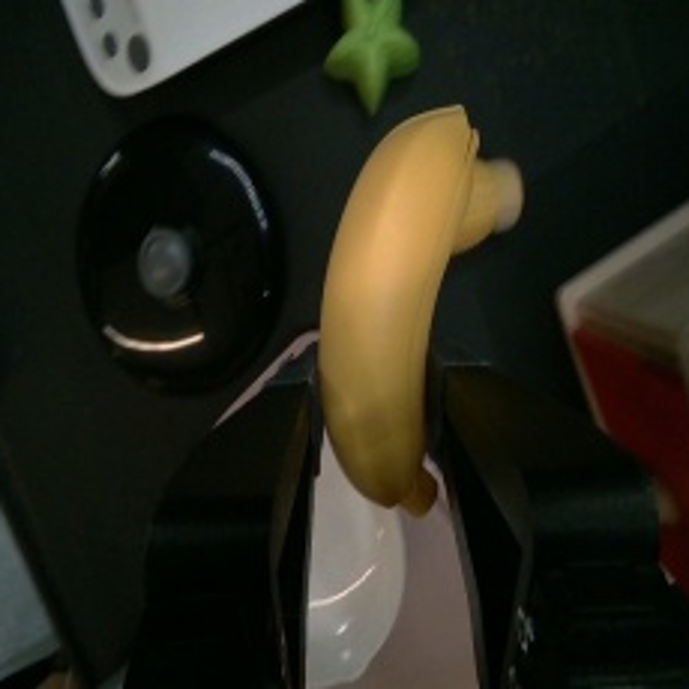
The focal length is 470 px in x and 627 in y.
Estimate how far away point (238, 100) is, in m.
0.247
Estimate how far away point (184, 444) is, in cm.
25.8
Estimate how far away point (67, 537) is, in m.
0.260
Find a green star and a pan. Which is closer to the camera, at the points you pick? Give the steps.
Green star: at (369, 43), depth ≈ 22.6 cm
Pan: at (331, 588), depth ≈ 25.1 cm
Depths: 22.6 < 25.1
Closer: green star
